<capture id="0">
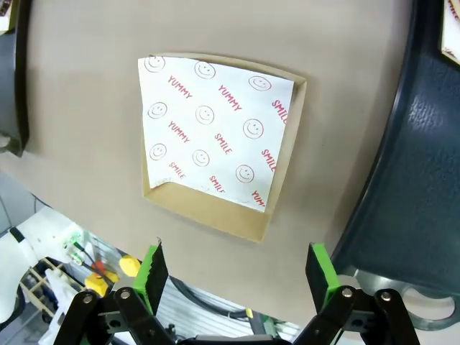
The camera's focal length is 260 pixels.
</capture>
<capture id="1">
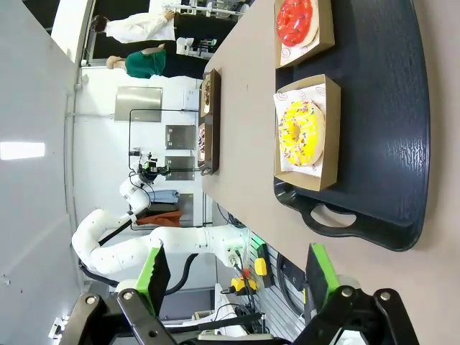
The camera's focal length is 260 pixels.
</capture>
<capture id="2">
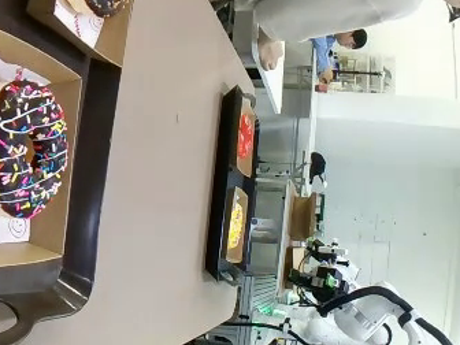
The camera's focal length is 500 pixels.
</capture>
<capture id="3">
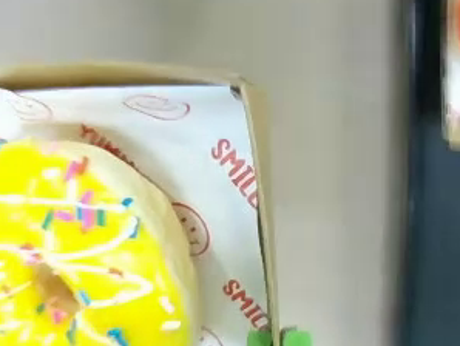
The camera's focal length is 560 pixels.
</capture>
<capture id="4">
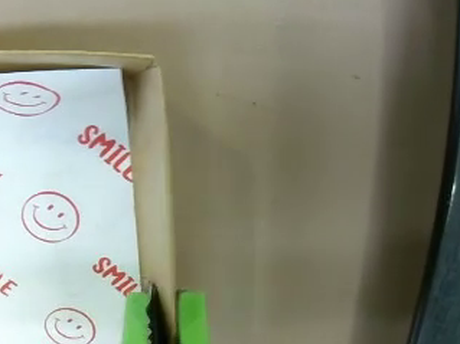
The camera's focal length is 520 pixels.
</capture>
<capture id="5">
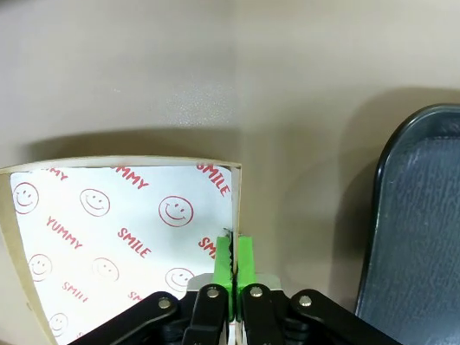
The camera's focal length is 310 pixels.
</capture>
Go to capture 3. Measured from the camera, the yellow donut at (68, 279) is 14.0 centimeters away.
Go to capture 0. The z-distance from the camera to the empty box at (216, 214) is 24.2 centimeters.
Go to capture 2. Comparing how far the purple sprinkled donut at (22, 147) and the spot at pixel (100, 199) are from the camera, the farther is the spot at pixel (100, 199).
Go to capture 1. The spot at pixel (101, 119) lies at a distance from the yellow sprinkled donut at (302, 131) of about 394.0 centimeters.
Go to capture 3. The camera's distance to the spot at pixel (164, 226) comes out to 13.7 centimeters.
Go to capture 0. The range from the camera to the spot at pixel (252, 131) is 20.4 centimeters.
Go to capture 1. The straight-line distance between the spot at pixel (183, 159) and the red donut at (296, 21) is 385.4 centimeters.
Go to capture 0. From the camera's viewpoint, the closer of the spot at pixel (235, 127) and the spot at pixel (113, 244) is the spot at pixel (235, 127).
